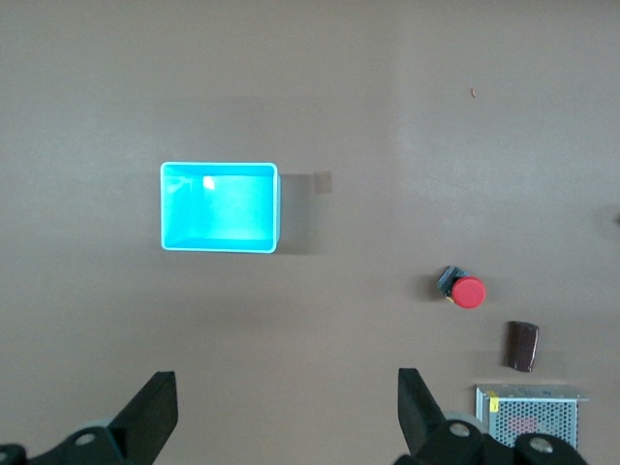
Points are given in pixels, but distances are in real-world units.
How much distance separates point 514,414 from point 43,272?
2.297ft

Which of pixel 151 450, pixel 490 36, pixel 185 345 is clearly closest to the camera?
pixel 151 450

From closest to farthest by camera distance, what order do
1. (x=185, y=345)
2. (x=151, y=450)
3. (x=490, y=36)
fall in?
(x=151, y=450) < (x=490, y=36) < (x=185, y=345)

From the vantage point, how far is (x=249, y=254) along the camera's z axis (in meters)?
0.529

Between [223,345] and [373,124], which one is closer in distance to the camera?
[373,124]

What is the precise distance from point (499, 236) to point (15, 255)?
0.696 m

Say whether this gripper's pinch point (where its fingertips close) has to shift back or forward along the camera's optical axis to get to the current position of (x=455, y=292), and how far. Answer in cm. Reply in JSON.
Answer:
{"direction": "forward", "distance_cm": 28.3}

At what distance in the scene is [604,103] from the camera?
1.562 ft

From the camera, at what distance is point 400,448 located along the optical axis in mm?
542

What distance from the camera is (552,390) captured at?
0.510 meters

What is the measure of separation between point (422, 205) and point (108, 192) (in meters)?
0.444

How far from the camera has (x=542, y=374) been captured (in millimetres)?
516

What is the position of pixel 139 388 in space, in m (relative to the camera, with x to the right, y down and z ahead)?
(-0.262, 0.229, 0.561)

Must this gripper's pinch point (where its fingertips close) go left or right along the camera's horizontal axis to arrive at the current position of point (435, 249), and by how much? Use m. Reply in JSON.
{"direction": "right", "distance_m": 0.177}

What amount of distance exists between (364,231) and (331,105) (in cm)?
17.5

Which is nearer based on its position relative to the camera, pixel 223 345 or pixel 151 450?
pixel 151 450

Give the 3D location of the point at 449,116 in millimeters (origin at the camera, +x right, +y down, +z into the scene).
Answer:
(179, -158, 492)

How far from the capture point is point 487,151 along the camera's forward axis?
1.616 feet

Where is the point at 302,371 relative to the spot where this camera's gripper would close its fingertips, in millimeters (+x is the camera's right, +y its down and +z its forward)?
(-5, 132, 377)

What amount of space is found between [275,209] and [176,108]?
8.23 inches

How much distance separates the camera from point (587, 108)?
478 mm

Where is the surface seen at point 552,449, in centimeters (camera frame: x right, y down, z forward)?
(6.0, 5.3, 9.3)

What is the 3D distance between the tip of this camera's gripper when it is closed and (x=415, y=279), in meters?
0.383

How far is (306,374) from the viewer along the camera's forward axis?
541 mm

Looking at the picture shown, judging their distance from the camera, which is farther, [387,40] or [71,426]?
[71,426]

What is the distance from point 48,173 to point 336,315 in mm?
462

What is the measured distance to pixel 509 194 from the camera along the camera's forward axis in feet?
1.627
